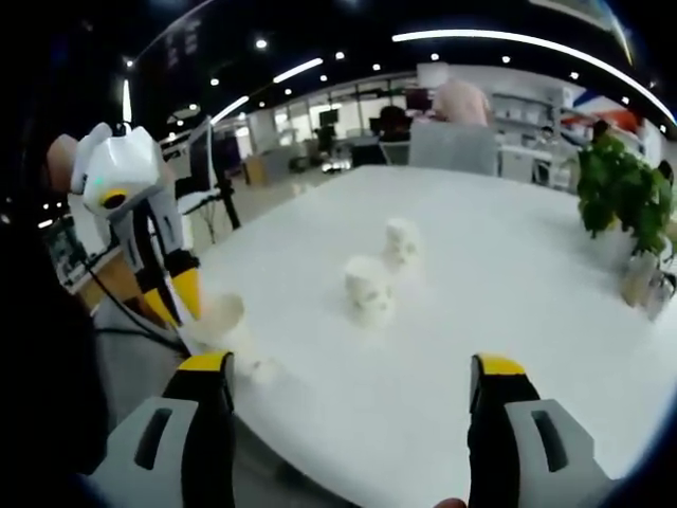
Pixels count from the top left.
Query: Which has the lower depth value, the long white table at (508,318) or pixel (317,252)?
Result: The long white table at (508,318) is nearer the lens.
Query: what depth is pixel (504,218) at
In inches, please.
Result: Around 20.2 inches.
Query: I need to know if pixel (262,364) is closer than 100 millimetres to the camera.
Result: no
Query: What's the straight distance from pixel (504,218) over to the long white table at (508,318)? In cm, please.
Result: I get 37.8 centimetres.
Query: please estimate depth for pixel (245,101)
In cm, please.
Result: Depth: 425.8 centimetres.
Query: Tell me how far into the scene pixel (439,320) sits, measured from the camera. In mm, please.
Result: Pixel (439,320) sits about 288 millimetres away.
